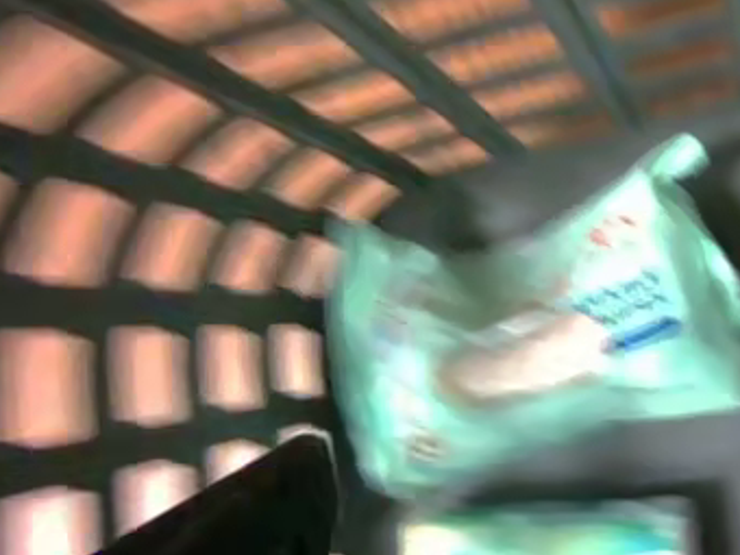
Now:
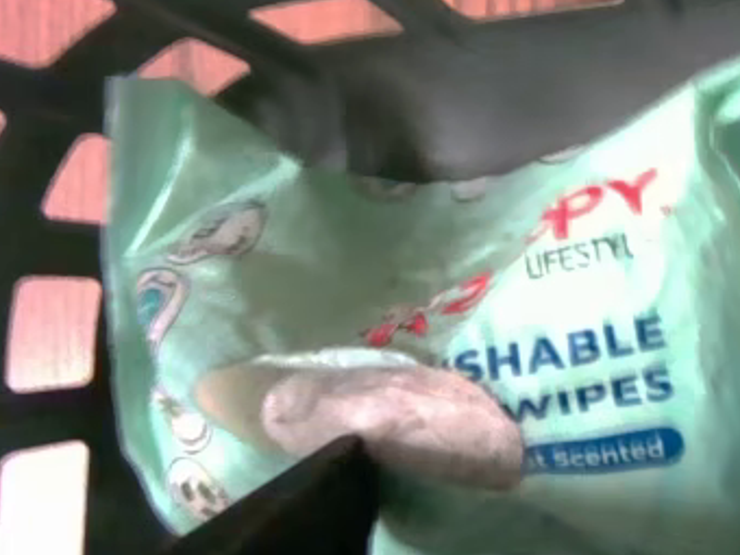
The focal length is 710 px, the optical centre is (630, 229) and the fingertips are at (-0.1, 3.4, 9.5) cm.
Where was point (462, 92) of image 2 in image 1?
[511, 189]
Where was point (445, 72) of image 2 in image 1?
[498, 179]
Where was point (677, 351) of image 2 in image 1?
[666, 283]
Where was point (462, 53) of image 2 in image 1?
[512, 166]
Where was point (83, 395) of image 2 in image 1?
[314, 402]
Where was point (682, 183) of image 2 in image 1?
[652, 211]
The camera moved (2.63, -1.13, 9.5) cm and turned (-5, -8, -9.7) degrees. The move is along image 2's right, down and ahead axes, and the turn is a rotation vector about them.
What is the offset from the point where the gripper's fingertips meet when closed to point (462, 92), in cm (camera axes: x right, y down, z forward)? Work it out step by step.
Same point in image 1: (511, 189)
Lens distortion: small
Without the rotation = (511, 189) rotated by (5, 8, 9.7) degrees = (624, 116)
Parallax in x = 624 - 462 = 162 px
Pixels from centre = 624 - 630 = -6 px
Depth = (focal length * move right - pixels from centre * move ahead) / parallax = (710 * 2.63 - (-6) * 9.5) / 162 = (1867.3 - (-57)) / 162 = 1924.3 / 162 = 11.9 cm
Right of the camera = (x - centre x) * depth / focal length = (462 - 630) * 11.9 / 710 = -2.8 cm
Down from the camera = (y - centre y) * depth / focal length = (92 - 229) * 11.9 / 710 = -2.3 cm
From the fingertips = (right, down, depth) - fingertips = (-2.8, -2.3, 11.9) - (-0.1, 3.4, 9.5) = (-2.7, -5.7, 2.4) cm
If I closed now, would that point be between the fingertips? no
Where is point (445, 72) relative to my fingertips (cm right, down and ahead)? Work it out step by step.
Same point in image 1: (498, 179)
Lens distortion: small
Without the rotation = (498, 179) rotated by (5, 8, 9.7) degrees = (613, 104)
Parallax in x = 613 - 445 = 168 px
Pixels from centre = 613 - 630 = -17 px
Depth = (focal length * move right - pixels from centre * move ahead) / parallax = (710 * 2.63 - (-17) * 9.5) / 168 = (1867.3 - (-161.5)) / 168 = 2028.8 / 168 = 12.1 cm
Right of the camera = (x - centre x) * depth / focal length = (445 - 630) * 12.1 / 710 = -3.2 cm
Down from the camera = (y - centre y) * depth / focal length = (72 - 229) * 12.1 / 710 = -2.7 cm
From the fingertips = (right, down, depth) - fingertips = (-3.2, -2.7, 12.1) - (-0.1, 3.4, 9.5) = (-3.1, -6.1, 2.6) cm
If I closed now, would that point be between the fingertips? no
